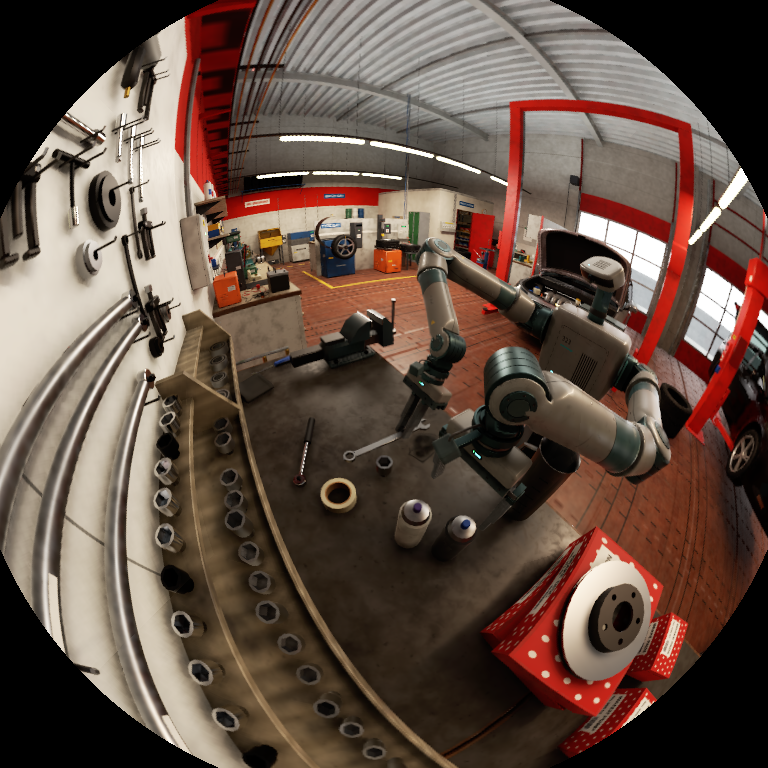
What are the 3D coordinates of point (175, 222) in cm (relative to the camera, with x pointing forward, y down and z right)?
(67.2, -71.2, -92.0)

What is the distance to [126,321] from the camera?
0.974 feet

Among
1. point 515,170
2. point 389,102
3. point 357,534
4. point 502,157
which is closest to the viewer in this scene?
point 357,534

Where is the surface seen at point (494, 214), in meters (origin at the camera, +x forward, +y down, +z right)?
(7.646, -6.635, 4.326)

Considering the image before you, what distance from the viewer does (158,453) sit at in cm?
32.8

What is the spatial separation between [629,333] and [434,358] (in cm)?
790.4

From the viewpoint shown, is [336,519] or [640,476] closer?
[640,476]

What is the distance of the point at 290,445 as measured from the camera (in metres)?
0.733

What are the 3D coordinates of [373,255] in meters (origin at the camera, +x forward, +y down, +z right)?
(6.609, -3.699, -0.302)

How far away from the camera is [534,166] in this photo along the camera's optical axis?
5.267m

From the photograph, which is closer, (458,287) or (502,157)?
(458,287)

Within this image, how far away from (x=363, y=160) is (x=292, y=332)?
9.906m

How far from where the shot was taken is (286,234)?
7.752 meters

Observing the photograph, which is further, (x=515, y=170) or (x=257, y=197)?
(x=257, y=197)

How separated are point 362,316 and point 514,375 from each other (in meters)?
0.944

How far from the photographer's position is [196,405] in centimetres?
48.5

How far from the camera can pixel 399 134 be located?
7.081 metres

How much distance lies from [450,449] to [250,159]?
10.350 m

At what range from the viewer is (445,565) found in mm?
460

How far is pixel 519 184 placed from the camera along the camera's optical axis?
2899 millimetres

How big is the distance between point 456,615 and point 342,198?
435.35 inches

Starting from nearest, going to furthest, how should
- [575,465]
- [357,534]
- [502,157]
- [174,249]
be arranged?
[575,465] → [357,534] → [174,249] → [502,157]

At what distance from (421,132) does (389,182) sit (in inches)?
118.03
